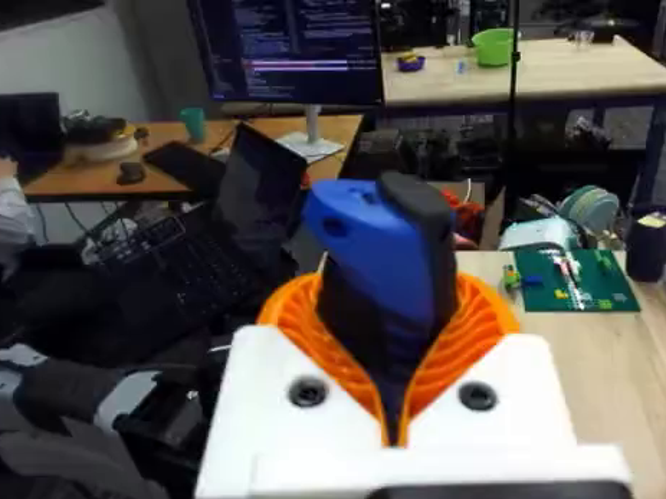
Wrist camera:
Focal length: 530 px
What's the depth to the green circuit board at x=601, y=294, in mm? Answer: Approx. 787 millimetres
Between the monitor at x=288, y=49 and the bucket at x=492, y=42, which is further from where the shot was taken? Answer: The bucket
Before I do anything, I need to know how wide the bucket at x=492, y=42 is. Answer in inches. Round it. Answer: Approx. 6 inches
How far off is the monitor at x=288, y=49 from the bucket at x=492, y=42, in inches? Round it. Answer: Approx. 51 inches
